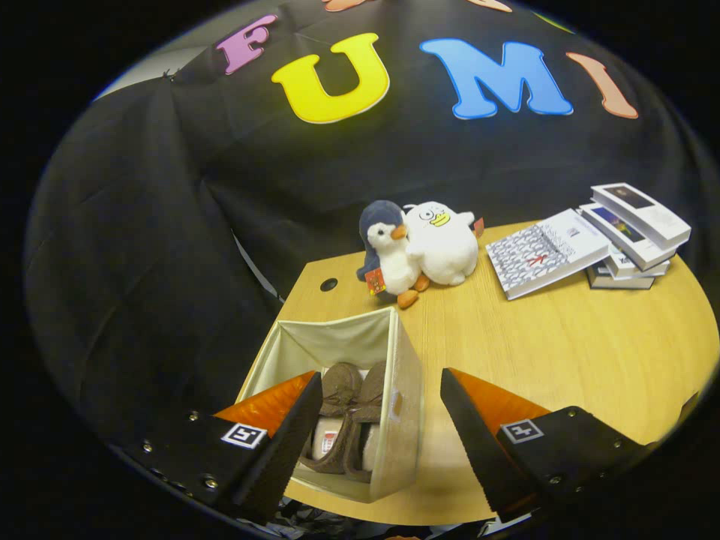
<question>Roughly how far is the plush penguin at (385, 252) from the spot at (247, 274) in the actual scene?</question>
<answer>Straight line: 67.0 centimetres.</answer>
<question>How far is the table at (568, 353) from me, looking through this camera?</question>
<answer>Roughly 26.0 centimetres.</answer>
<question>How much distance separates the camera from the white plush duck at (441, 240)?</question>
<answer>I'd estimate 45.3 centimetres.</answer>
